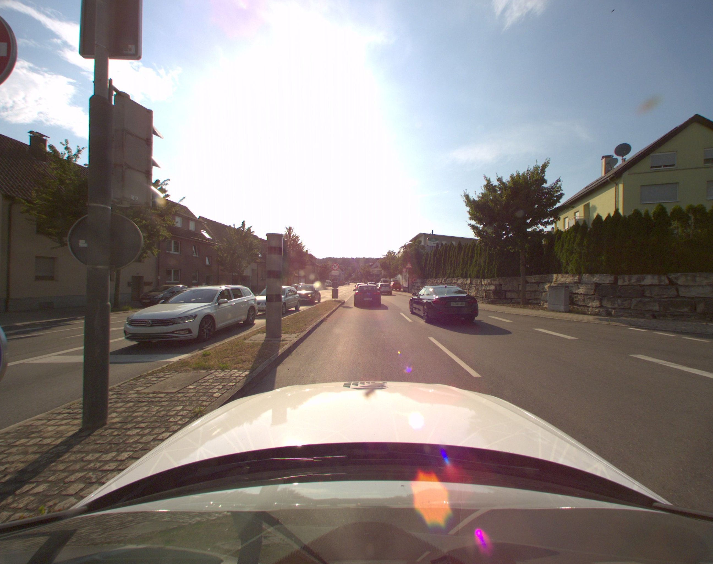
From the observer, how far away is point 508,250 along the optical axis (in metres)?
17.6

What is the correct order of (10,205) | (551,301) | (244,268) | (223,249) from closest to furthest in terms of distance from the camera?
(551,301)
(10,205)
(223,249)
(244,268)

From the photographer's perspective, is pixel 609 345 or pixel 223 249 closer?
pixel 609 345

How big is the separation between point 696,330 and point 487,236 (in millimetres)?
8942

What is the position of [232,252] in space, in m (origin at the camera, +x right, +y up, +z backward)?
(-13.74, 2.90, -28.48)

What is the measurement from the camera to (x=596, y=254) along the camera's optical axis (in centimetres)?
1199

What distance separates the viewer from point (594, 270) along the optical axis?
1196 cm

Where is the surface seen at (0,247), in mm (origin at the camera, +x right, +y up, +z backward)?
(-18663, 1681, -13779)

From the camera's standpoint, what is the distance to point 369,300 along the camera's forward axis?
1644cm

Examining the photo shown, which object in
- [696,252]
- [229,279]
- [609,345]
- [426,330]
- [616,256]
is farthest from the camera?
[229,279]

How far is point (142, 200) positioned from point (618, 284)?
1512cm

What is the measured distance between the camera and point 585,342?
630cm

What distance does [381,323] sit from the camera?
10.0m

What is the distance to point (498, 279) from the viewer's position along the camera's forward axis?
57.5 ft

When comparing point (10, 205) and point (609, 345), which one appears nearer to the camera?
point (609, 345)

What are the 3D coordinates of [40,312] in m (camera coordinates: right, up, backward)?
(-18.16, -1.77, -15.06)

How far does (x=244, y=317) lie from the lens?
9284 millimetres

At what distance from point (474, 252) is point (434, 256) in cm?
846

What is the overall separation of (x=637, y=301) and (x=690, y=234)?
9.61ft

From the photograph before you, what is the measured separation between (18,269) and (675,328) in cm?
2833

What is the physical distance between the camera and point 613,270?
11205mm

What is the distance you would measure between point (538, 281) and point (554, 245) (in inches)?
89.2
